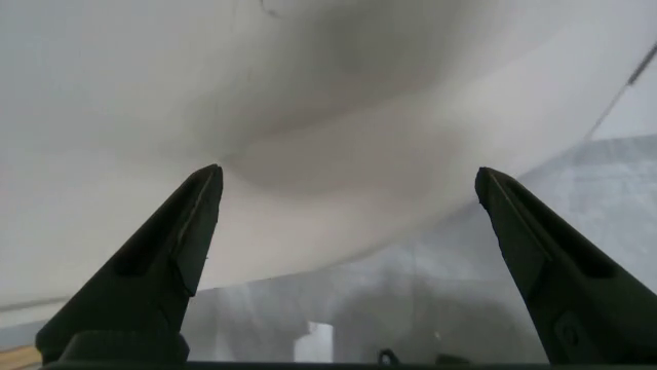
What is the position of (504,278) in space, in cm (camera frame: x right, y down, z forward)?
(32.5, 17.1, 60.9)

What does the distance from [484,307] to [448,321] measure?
0.073 meters

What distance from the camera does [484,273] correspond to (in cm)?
62.4

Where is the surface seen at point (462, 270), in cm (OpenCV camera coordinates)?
(26.1, 16.7, 64.4)

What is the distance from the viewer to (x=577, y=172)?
0.558m

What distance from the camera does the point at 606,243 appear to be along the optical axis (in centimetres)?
53.7

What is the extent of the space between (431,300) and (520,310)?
15.5 centimetres

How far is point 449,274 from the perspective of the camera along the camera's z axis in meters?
0.655

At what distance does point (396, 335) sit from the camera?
0.693m

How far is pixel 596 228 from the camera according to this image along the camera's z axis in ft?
1.783

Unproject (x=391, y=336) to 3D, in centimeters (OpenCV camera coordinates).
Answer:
(13.6, 31.9, 70.0)

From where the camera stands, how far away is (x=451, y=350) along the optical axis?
638 mm

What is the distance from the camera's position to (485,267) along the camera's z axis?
624 millimetres

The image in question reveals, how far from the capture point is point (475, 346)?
0.614 m
